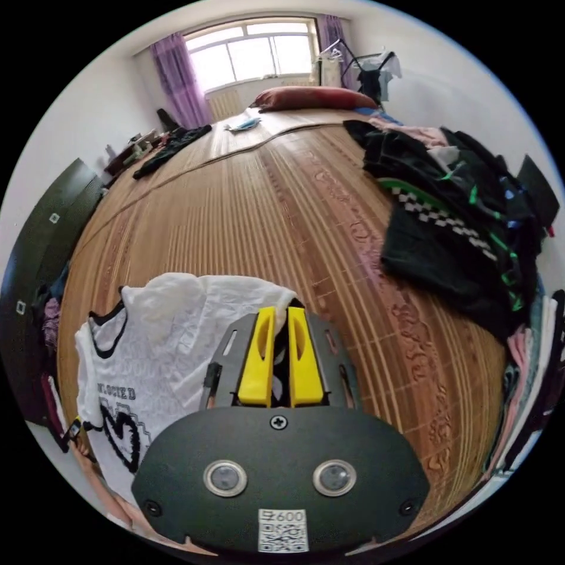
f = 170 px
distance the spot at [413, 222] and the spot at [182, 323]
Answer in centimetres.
I get 42.6 centimetres.

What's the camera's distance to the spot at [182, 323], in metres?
I'd estimate 0.239 metres.

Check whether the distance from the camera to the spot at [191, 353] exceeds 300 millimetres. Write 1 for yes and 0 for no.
0

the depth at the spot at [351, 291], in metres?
Its depth is about 0.222 metres.

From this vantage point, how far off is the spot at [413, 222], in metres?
It's roughly 0.225 metres from the lens.

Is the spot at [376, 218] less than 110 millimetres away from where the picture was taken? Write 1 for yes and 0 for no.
0

